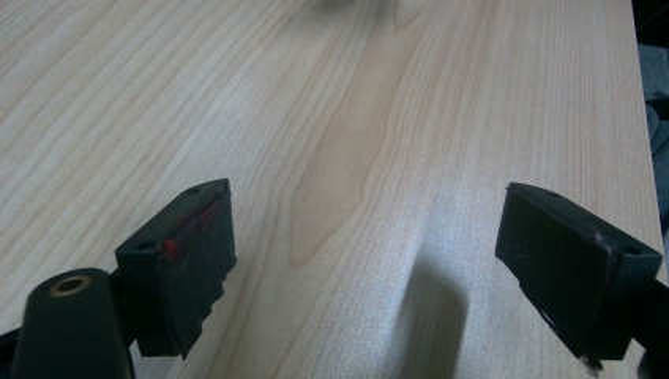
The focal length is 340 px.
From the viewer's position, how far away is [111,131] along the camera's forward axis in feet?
0.398

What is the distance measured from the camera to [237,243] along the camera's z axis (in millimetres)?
108

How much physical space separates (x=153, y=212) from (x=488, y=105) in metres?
0.142

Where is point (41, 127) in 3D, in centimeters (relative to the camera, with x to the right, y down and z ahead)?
(-10.2, -2.2, 11.9)

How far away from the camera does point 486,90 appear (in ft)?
0.514

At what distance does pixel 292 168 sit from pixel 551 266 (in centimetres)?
8.3

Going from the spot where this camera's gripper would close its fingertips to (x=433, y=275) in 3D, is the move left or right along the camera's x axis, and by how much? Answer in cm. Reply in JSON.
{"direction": "right", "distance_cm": 2.2}

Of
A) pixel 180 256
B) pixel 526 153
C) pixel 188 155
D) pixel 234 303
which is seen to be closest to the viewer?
pixel 180 256

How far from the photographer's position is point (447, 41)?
0.557 feet

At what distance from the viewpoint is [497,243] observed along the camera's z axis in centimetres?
9.9

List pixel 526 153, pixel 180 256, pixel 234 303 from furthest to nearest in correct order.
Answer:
pixel 526 153 > pixel 234 303 > pixel 180 256

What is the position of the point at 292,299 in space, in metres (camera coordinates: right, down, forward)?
(-0.012, 0.033, 0.102)

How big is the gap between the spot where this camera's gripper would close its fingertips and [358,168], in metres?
0.021

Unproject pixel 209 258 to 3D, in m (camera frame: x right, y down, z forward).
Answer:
(-0.026, 0.015, 0.072)

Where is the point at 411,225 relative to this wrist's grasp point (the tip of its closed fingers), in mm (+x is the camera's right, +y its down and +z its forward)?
(16, 6, 6)

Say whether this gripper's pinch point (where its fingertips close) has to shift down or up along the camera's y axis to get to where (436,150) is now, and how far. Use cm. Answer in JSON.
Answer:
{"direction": "up", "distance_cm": 2.2}

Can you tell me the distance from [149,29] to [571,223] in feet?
0.558

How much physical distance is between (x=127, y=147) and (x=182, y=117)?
0.022 m

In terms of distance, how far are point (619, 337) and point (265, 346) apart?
3.21 inches

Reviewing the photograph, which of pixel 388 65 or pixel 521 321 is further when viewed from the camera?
pixel 388 65

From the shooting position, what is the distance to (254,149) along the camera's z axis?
125 mm

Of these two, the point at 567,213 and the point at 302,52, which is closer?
the point at 567,213

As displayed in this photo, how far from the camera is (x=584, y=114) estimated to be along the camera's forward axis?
0.518ft

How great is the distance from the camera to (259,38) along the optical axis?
15.4cm

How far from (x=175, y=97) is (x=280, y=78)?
0.042 metres

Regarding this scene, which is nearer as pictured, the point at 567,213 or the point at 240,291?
the point at 567,213

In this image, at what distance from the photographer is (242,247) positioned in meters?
0.108
